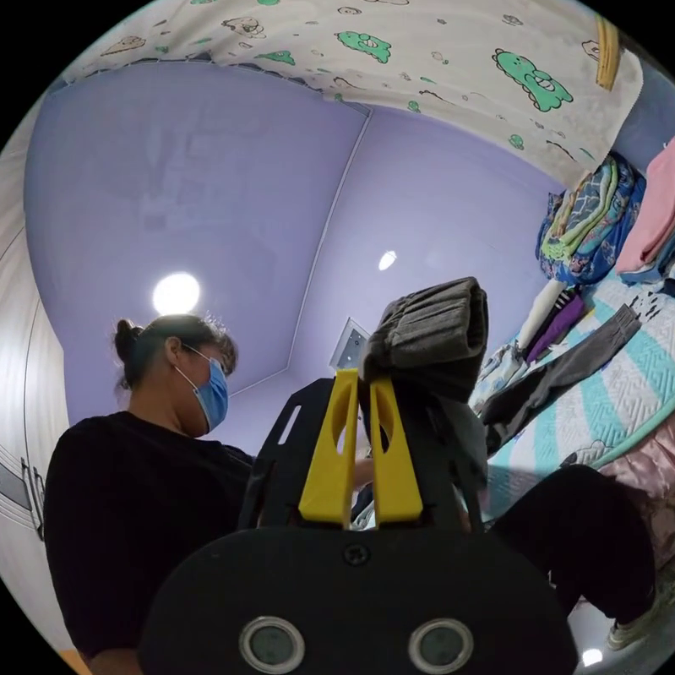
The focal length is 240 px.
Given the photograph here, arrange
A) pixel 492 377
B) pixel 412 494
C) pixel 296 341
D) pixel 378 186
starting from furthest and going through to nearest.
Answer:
1. pixel 296 341
2. pixel 378 186
3. pixel 492 377
4. pixel 412 494

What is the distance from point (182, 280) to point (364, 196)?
6.884 feet

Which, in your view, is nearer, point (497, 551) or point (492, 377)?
point (497, 551)

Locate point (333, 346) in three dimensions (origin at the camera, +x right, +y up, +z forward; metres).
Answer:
(-0.063, -0.132, 3.477)

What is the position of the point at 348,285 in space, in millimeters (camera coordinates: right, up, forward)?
(131, 656, 2983)

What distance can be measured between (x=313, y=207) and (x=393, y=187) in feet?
3.05

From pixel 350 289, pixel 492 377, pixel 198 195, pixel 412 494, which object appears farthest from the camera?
pixel 350 289

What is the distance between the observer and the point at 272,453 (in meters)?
0.07

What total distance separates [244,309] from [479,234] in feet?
8.93

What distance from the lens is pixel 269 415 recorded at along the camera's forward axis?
11.907 ft

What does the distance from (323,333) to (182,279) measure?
202.1 centimetres

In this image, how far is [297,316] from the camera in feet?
12.21

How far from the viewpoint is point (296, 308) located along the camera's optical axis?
3.60 meters

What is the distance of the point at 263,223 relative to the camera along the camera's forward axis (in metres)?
2.36

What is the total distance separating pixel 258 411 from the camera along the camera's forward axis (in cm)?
364.4

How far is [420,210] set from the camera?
2.14 metres

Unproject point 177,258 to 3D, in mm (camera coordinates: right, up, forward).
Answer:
(-1500, 784, 1955)

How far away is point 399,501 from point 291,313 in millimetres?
3625

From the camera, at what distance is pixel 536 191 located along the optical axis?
1.40 metres

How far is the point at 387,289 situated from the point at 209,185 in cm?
207.6

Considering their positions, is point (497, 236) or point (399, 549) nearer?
point (399, 549)

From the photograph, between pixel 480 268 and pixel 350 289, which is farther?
pixel 350 289

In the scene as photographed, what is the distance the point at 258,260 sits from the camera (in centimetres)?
263.1
